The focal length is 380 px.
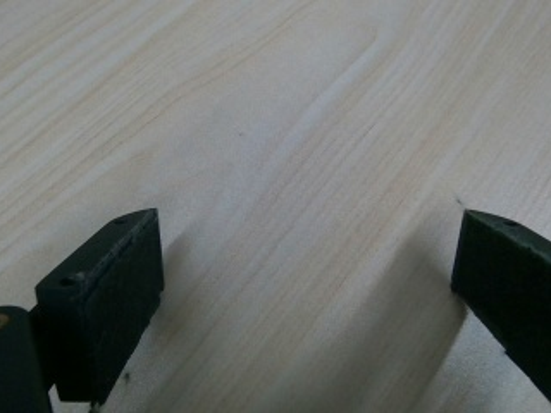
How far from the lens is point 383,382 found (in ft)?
0.312

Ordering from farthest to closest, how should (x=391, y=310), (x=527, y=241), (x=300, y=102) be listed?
(x=300, y=102) → (x=391, y=310) → (x=527, y=241)

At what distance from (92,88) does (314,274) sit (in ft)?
0.311

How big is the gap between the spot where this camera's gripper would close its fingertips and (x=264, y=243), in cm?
1.5

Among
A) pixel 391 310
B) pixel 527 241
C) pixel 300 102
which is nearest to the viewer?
pixel 527 241

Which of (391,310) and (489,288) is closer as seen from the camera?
(489,288)

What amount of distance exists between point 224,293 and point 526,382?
0.268 ft

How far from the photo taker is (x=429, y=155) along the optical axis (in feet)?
0.382

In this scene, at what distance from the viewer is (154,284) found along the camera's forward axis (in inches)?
3.37

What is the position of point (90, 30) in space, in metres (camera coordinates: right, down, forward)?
(-0.066, -0.063, 0.133)

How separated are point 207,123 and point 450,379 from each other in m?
0.101

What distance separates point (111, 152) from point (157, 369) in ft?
0.216

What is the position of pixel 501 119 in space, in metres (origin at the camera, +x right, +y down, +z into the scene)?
(0.074, -0.028, 0.121)

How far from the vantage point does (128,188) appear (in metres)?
0.113

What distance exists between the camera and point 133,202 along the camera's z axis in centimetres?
11.1

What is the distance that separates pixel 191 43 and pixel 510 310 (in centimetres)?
12.3

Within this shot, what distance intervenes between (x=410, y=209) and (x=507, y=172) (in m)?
0.034

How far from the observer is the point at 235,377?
3.77 inches

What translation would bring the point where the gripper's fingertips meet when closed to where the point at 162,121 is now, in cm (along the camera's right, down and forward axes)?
(-4.6, -3.5, 0.7)

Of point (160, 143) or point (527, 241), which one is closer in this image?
point (527, 241)

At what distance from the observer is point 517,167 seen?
0.378 feet

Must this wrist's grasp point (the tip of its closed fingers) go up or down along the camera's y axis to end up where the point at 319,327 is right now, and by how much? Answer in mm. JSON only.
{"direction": "down", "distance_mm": 25}

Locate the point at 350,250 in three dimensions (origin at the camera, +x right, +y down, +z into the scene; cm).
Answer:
(2.1, 1.3, 10.6)

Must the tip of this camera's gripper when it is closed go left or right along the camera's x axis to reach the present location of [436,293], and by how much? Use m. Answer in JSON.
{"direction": "right", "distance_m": 0.035}

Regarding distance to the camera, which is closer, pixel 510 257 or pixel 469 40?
pixel 510 257

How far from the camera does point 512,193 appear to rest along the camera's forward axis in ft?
0.368

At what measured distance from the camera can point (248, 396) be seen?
0.094m
